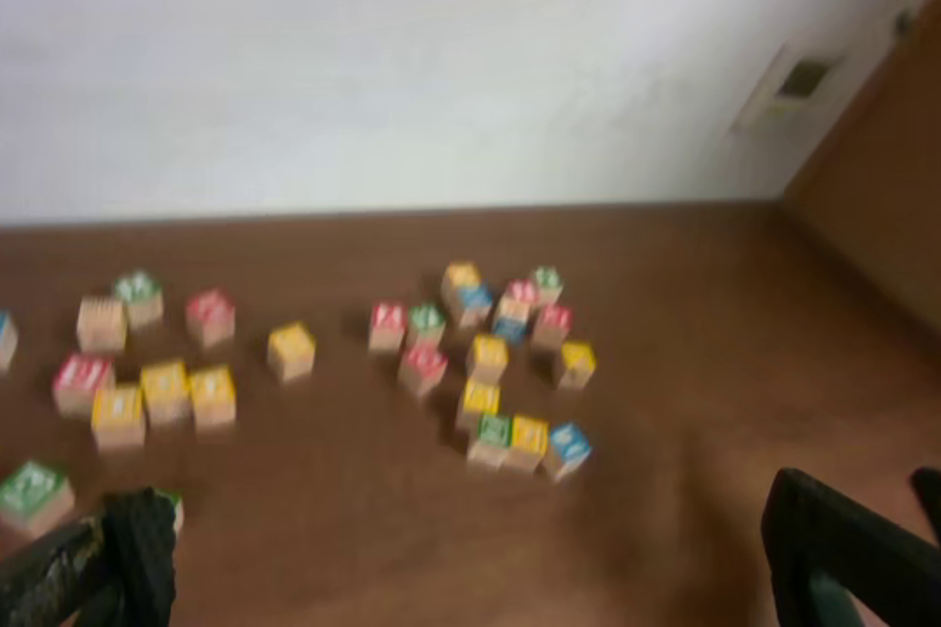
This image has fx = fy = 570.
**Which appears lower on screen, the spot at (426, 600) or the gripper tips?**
The spot at (426, 600) is lower in the 2D image.

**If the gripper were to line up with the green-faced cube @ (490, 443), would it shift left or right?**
Right, no doubt.

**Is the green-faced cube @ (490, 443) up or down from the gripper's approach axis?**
You'd move down.

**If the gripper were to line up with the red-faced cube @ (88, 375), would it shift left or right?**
Left, no doubt.

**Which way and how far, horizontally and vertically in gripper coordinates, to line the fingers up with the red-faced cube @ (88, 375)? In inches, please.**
It's 10.7 in to the left and 6.1 in down.

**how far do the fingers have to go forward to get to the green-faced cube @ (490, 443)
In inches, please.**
12.0 in more.

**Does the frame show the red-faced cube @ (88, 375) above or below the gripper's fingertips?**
The red-faced cube @ (88, 375) appears above the gripper's fingertips in the frame.

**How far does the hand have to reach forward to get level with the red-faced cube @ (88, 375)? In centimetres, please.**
That'd be 28.6 cm.

